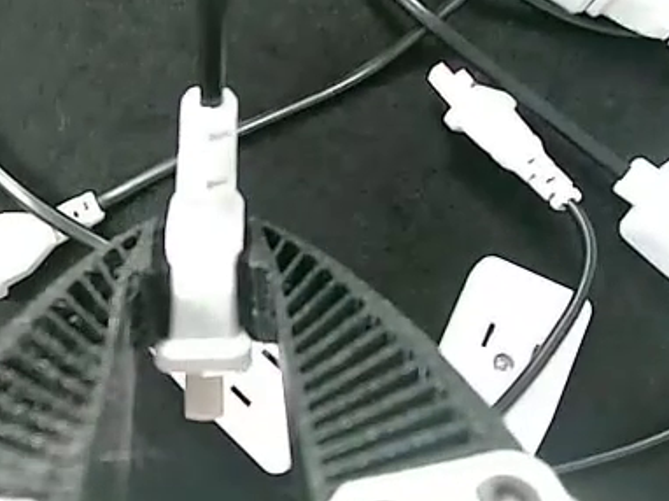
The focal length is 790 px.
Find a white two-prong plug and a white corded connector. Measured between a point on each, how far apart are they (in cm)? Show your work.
White two-prong plug: at (7, 246), depth ≈ 22.7 cm
White corded connector: at (482, 114), depth ≈ 21.8 cm
Offset in the image plane ≈ 13.8 cm
Depth offset = 22.7 - 21.8 = 0.9 cm
Distance = √(offset in the image plane² + depth offset²) = √(13.8² + 0.9²) = 13.8 cm
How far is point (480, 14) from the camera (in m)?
0.25
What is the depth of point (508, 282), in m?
0.20
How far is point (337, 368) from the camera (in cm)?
9.7
